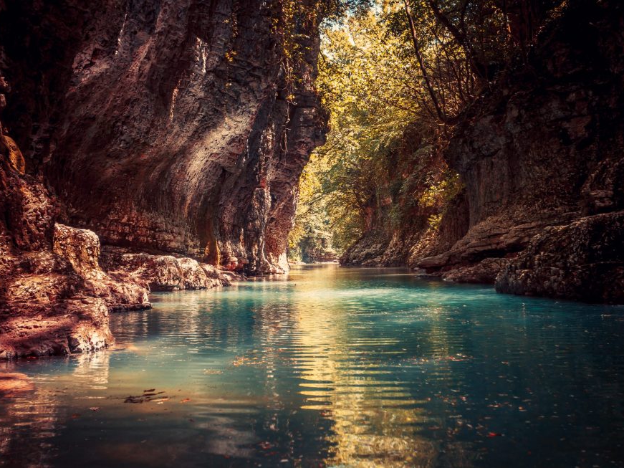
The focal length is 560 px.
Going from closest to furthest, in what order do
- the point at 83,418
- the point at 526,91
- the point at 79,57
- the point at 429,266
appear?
the point at 83,418 < the point at 79,57 < the point at 526,91 < the point at 429,266

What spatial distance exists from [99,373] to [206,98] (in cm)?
1478

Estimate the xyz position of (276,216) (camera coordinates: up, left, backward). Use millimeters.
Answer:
(1131, 2219, -35519)

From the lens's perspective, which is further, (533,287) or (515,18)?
(515,18)

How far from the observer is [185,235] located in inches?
850

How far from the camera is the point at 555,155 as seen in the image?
19142 mm

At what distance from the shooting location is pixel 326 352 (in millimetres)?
6696

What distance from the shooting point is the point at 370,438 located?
3.45 metres

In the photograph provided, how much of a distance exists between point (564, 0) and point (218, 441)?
21.3m

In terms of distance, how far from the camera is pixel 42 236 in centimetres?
831

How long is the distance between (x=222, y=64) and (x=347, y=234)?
143 feet

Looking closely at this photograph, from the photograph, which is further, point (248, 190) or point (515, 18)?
point (248, 190)

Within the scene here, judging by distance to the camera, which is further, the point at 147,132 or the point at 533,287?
the point at 147,132

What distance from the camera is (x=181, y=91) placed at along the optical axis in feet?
57.8

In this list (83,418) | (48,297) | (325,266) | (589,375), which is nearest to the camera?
(83,418)

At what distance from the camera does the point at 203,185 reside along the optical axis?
895 inches

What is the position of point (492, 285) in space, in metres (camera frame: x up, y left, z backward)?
(-1.69, -5.92, -18.47)

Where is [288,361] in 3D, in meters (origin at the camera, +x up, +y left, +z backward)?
(-1.40, 0.26, -6.16)

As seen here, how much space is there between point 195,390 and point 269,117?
23.7 metres

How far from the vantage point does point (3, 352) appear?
21.3 feet

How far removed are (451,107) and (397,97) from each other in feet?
10.2

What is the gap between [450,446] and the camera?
3.28 m

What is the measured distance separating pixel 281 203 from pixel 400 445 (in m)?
31.8
